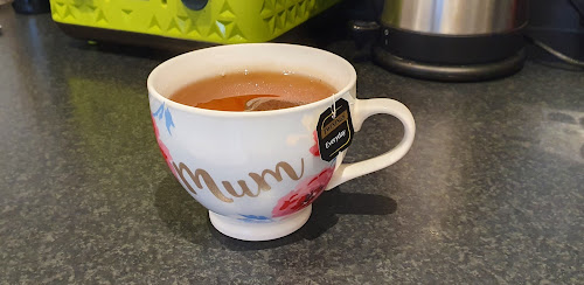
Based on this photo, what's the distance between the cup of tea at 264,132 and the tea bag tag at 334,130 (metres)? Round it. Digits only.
0.04

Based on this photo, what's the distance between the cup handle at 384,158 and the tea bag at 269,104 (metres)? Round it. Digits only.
0.07

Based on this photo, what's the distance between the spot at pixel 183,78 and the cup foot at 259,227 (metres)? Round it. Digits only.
0.09

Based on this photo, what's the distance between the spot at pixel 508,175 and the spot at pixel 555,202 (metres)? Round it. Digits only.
0.04

